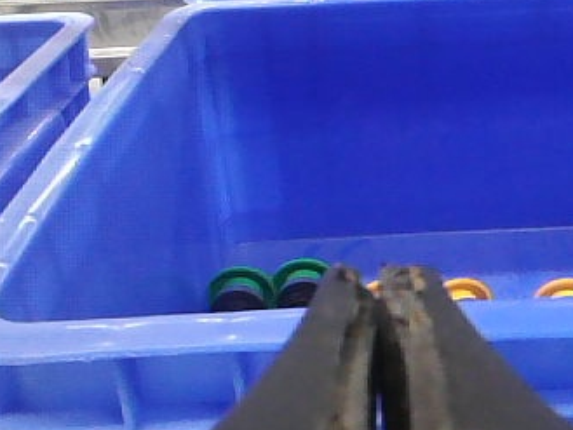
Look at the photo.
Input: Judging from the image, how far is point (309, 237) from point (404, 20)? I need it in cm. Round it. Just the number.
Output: 16
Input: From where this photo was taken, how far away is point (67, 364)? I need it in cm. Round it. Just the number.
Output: 22
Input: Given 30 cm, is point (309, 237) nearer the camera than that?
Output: no
